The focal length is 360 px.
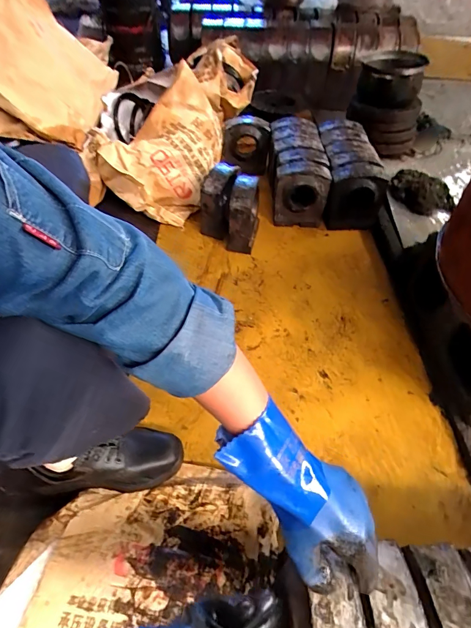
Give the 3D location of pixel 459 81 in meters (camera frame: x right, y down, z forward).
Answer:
(1.065, -1.108, 1.696)

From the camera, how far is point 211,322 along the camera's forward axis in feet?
1.011

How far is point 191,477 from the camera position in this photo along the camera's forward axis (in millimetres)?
623

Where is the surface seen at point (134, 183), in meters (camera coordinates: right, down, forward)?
(-0.296, -0.382, 1.046)

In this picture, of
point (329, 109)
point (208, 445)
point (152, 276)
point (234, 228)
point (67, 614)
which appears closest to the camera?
point (152, 276)

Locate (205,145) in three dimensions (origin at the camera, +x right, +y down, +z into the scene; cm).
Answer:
(-9.1, -51.5, 109.3)

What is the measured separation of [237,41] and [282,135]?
970mm

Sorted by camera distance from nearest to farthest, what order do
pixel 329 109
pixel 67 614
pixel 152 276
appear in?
1. pixel 152 276
2. pixel 67 614
3. pixel 329 109

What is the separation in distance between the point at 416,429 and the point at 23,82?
1.304 metres

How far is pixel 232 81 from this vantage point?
1.580m

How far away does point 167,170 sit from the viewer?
105.4 cm

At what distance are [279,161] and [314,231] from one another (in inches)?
9.17

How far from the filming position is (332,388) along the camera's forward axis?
0.752 m

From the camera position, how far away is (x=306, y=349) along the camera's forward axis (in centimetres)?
81.2

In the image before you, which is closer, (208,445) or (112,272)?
(112,272)

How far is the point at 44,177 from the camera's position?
243mm

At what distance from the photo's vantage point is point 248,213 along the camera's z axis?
943mm

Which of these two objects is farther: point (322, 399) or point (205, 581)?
point (322, 399)

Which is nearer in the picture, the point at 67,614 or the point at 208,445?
the point at 67,614

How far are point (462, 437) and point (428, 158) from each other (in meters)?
1.018

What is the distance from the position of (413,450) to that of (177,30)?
86.12 inches

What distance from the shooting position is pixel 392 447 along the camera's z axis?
2.211 ft

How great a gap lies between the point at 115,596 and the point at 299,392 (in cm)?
45.3
